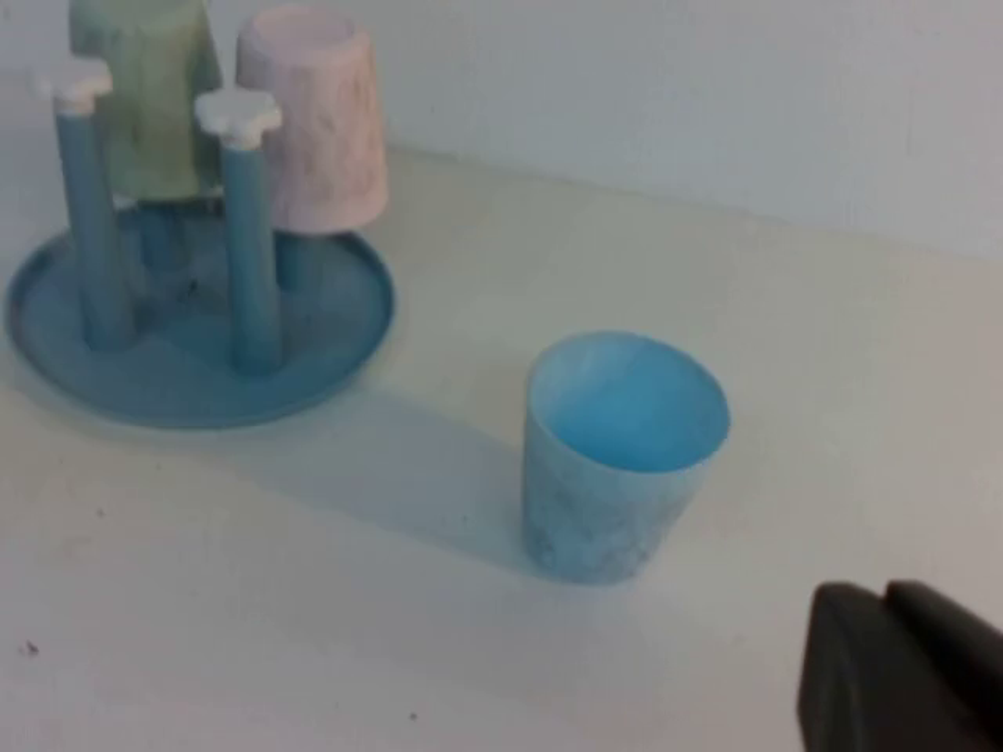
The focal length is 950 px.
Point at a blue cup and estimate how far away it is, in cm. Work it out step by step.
Location: (629, 419)
Edge pixels: (621, 579), (631, 334)
Size in the image = √((631 - 621)² + (579 - 334)²) = 245 px
Actual size ≈ 10.2 cm
Depth = focal length × actual size / size in the image = 950 × 10.2 / 245 = 39.6 cm
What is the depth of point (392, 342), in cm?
49.7
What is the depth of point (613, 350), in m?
0.386
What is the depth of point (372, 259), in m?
0.534
